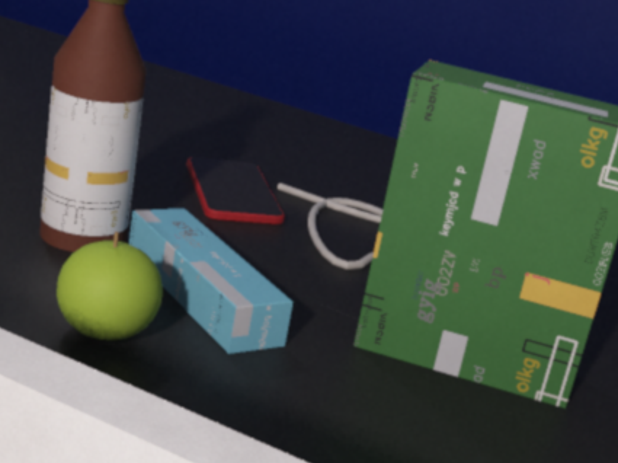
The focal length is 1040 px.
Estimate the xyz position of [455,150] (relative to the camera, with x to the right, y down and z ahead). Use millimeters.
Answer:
(96, -53, 676)

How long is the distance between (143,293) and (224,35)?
0.82 meters

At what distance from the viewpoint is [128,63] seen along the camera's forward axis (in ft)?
2.53

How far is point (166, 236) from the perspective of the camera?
0.78m

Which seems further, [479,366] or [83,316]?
[479,366]

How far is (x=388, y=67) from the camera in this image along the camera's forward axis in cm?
133.0

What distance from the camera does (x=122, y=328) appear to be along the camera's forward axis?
0.67 m

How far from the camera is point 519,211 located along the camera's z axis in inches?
26.59

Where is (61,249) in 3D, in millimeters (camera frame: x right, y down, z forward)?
(-190, 14, 808)

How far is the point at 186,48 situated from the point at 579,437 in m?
0.94

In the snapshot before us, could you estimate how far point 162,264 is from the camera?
2.543 feet

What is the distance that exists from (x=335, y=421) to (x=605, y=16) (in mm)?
738

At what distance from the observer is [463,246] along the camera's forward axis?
0.69 meters

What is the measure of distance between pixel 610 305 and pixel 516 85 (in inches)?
11.40

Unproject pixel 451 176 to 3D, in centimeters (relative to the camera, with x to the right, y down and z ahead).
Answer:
(9.4, -3.6, 68.2)

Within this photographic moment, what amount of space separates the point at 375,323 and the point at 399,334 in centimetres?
1.8

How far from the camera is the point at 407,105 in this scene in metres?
0.68

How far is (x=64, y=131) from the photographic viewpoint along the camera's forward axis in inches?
30.64

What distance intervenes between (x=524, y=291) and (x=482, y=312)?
3.3 cm

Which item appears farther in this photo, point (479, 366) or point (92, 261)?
point (479, 366)
